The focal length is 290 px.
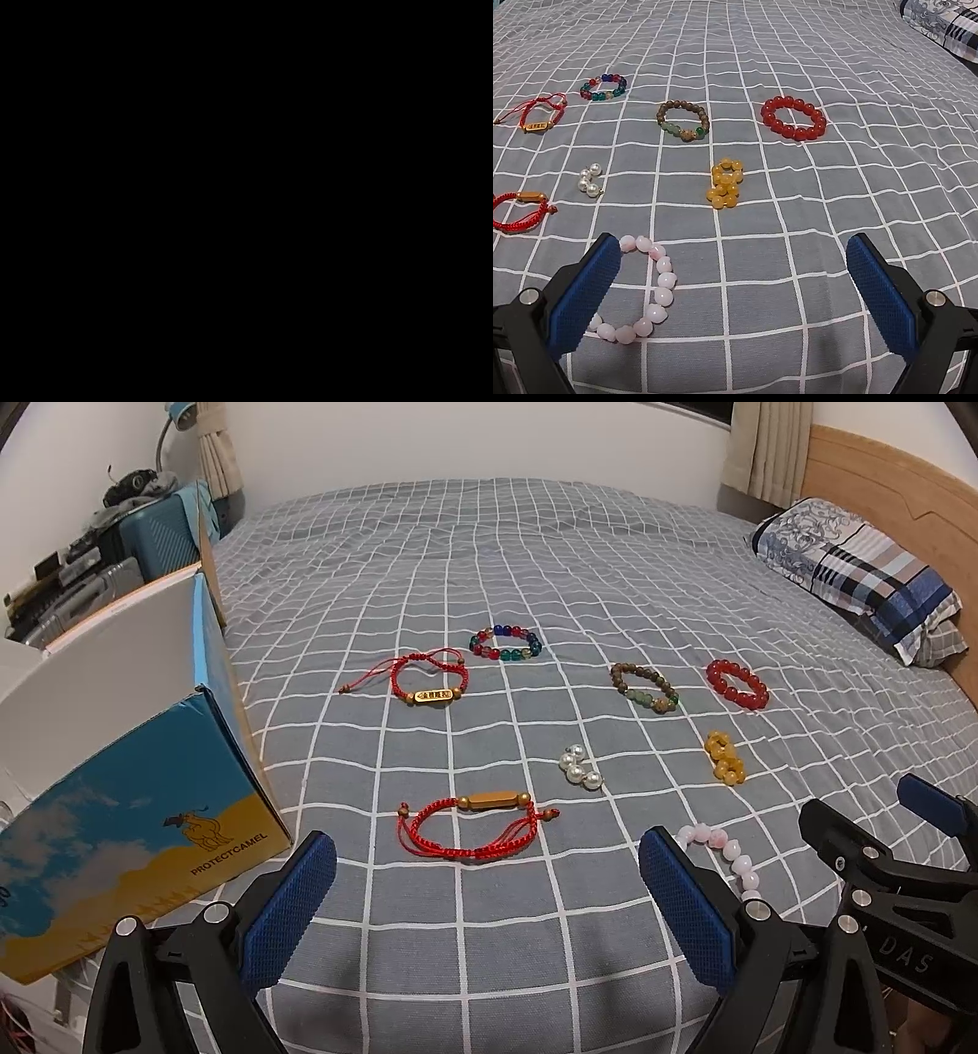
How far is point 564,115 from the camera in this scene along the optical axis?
0.29 metres

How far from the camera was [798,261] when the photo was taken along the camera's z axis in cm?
19.9

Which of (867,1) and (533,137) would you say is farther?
(867,1)

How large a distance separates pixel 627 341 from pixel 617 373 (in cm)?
2.3

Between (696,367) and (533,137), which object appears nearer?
(696,367)

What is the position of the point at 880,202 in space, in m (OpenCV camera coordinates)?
(0.134, 0.008, 0.244)

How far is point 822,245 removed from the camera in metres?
0.21

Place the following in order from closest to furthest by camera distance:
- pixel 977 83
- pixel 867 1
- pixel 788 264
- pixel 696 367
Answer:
pixel 696 367 → pixel 788 264 → pixel 977 83 → pixel 867 1

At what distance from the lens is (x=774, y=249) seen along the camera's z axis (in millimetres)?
205

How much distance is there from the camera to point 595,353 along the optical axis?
0.14 meters

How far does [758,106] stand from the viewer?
0.32 meters

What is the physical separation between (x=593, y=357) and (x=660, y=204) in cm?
13.1

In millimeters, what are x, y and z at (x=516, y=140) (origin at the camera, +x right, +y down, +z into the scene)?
(-258, -57, 261)

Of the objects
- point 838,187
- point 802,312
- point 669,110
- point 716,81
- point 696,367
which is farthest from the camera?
point 716,81

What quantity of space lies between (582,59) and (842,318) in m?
0.50

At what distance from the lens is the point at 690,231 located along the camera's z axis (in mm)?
212

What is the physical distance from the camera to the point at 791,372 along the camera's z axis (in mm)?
149

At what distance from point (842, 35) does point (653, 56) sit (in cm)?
43.1

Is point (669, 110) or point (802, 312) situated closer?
point (802, 312)

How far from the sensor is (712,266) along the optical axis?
19.2cm

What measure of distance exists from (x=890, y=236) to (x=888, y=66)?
38.0 cm

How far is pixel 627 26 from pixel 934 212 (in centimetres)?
65.7

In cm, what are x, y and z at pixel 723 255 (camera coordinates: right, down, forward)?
(-0.8, 4.1, 19.9)
